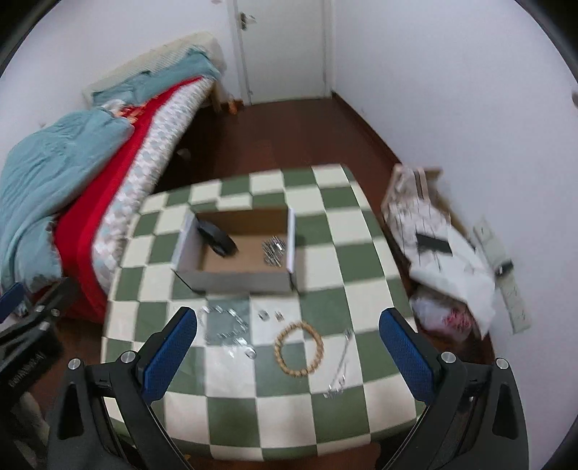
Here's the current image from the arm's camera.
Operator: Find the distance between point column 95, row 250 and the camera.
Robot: 38.8 cm
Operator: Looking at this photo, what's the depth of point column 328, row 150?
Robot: 132.1 cm
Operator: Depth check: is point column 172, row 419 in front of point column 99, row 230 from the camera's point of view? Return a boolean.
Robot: true
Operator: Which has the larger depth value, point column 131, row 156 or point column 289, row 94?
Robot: point column 289, row 94
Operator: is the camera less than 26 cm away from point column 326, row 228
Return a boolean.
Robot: false
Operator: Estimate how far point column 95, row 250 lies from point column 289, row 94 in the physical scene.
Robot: 221.2 cm
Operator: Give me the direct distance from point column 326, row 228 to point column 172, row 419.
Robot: 42.4 cm
